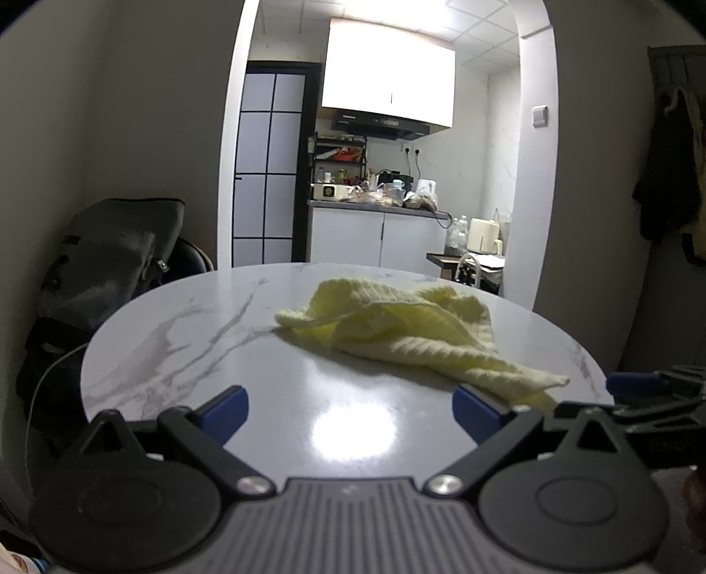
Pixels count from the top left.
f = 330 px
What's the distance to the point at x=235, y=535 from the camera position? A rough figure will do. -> About 4 cm
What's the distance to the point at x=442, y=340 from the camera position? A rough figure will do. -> About 29 cm
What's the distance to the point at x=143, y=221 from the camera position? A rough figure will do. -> About 69 cm
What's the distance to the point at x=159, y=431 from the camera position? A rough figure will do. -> About 8 cm
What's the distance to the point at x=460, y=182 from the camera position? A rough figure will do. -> About 265 cm
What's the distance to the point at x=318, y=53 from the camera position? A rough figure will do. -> About 207 cm
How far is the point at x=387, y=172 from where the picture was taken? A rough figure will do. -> About 240 cm
